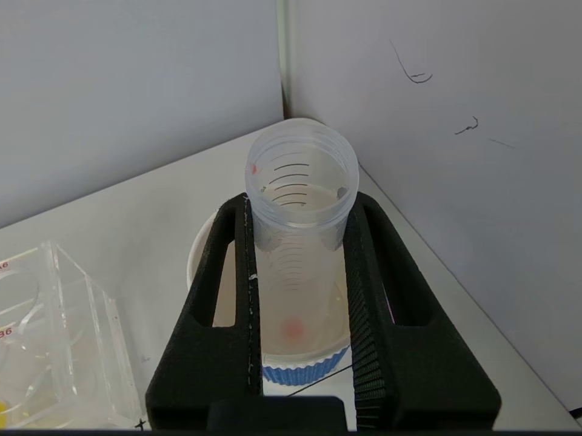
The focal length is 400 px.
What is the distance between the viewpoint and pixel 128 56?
0.257 m

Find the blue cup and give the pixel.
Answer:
(300,363)

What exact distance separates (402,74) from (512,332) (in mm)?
151

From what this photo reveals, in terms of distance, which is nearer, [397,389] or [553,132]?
[397,389]

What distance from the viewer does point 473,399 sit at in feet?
0.227

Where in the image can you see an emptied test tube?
[300,200]

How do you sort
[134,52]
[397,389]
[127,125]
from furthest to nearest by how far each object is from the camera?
1. [127,125]
2. [134,52]
3. [397,389]

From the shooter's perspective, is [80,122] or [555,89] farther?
[80,122]

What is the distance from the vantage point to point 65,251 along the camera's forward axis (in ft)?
0.888

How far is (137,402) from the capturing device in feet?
0.680

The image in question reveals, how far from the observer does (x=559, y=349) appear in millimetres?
192

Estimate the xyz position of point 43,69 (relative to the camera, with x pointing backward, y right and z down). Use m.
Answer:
(-0.237, -0.154, -0.093)

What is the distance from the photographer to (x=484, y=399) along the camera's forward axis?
6.9 cm

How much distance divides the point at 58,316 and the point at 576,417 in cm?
25.1

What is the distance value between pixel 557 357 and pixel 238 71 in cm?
27.2

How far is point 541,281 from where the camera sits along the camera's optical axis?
0.184 metres

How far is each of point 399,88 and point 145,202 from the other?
0.194 metres

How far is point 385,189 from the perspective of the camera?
28.1 cm

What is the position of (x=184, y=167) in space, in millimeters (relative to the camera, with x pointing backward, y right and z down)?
(-314, -86, -41)
